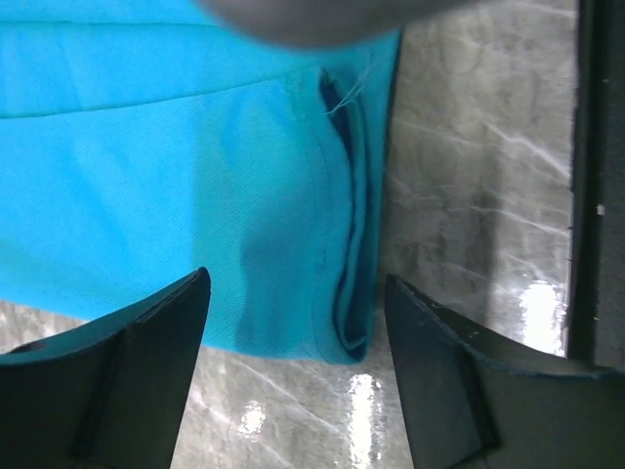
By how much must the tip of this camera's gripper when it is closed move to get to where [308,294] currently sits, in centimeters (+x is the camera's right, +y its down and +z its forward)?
(0.5, 0.5, 0.2)

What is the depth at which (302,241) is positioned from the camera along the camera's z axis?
0.160m

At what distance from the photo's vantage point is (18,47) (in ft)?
0.717

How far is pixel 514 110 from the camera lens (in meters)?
0.137

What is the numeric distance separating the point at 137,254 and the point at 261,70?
0.357 feet

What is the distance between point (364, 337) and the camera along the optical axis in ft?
0.499

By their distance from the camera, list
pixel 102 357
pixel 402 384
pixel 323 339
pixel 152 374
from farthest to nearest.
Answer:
pixel 323 339 > pixel 402 384 > pixel 152 374 > pixel 102 357

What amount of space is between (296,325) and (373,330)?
3.2cm

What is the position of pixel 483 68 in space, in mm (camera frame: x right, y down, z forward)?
(64, -62, 139)

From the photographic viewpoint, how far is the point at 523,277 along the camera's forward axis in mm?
137

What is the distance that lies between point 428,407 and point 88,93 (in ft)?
0.714

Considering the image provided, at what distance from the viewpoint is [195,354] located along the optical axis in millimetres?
134

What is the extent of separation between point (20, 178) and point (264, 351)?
0.179 metres

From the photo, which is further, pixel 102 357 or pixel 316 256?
pixel 316 256

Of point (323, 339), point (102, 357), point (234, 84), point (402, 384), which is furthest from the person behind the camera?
point (234, 84)

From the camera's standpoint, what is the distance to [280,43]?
162mm

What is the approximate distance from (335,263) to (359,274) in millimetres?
11

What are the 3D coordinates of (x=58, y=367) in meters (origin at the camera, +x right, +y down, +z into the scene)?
(-0.042, 0.022, 0.063)

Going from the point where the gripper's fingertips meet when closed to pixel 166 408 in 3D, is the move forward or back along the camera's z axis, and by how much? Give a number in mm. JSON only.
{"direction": "back", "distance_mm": 41}

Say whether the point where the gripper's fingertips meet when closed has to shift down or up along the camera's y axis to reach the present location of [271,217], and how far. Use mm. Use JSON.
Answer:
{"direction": "up", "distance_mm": 26}

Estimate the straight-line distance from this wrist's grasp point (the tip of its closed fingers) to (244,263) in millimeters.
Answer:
34

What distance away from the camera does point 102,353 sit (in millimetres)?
75

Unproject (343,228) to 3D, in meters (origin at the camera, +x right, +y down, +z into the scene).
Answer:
(0.012, -0.003, 0.148)

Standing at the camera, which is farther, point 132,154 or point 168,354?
point 132,154

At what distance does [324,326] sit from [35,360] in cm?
9.5

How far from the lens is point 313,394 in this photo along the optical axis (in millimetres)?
167

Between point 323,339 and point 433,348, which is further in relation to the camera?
point 323,339
